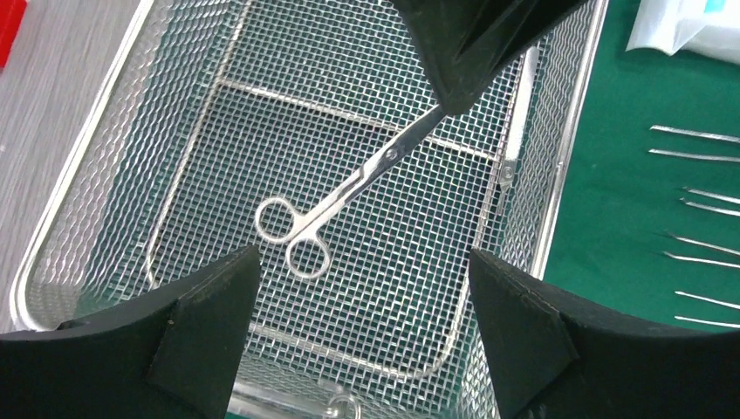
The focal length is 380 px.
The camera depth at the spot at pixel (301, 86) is 27.3 cm.
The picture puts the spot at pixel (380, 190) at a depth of 25.9 cm.
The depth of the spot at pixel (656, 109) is 26.1 cm.
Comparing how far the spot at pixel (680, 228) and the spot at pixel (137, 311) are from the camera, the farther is the spot at pixel (680, 228).
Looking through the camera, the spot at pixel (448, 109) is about 16.8 cm away.
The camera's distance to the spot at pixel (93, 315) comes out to 8.4 cm.
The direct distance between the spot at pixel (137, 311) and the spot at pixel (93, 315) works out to 1.0 cm.
